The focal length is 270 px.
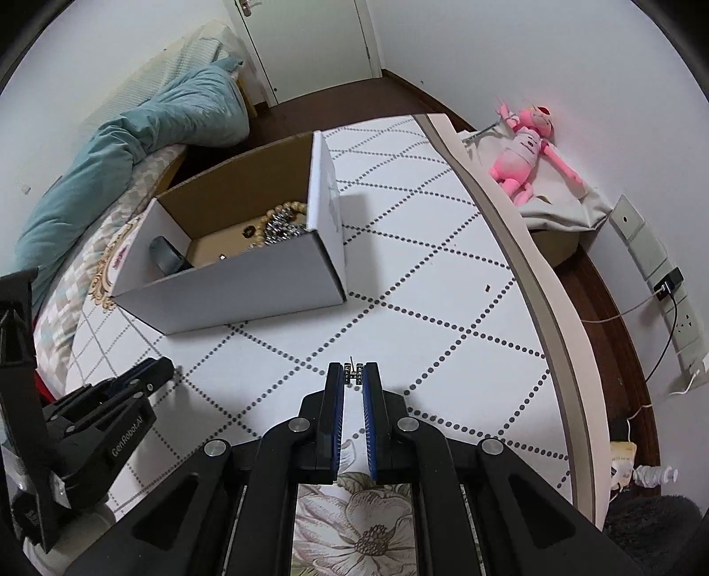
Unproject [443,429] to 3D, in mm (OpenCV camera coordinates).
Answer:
(51, 72, 135)

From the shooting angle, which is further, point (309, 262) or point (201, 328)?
point (201, 328)

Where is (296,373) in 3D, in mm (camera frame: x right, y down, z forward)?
(-36, 46, 171)

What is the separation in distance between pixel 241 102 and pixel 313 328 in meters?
1.544

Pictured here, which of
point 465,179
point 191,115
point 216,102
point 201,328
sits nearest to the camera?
point 201,328

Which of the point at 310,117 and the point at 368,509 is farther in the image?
the point at 310,117

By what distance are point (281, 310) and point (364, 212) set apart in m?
0.111

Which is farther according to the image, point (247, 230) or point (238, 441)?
point (247, 230)

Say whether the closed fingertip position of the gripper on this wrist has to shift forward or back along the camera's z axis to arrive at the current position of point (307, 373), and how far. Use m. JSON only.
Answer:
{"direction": "forward", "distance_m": 0.040}

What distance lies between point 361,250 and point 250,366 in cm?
11.9

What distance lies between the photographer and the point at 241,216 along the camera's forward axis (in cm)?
24.9

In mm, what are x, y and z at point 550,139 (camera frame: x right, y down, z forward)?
(523, -428, 486)

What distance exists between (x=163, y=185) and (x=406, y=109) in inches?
49.10

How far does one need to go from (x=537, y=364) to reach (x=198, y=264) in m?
0.297

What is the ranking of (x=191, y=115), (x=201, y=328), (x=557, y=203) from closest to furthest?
(x=201, y=328) < (x=557, y=203) < (x=191, y=115)

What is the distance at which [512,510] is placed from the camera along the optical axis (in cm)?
3.8

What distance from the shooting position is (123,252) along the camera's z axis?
31.7 centimetres

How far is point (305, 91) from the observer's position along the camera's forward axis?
5.438ft

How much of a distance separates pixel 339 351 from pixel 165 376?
5.47 inches

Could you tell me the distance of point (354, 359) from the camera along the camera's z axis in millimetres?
168

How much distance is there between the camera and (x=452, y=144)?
282mm

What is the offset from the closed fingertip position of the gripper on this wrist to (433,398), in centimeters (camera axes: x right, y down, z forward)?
(4.5, 1.9, 1.6)

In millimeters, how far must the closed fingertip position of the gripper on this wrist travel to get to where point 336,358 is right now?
42

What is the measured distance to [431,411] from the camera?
0.466ft

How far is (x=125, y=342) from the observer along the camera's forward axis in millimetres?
222

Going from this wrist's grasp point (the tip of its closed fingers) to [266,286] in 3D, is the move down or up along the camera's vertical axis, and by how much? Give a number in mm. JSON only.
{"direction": "up", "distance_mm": 46}

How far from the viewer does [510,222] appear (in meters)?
0.205
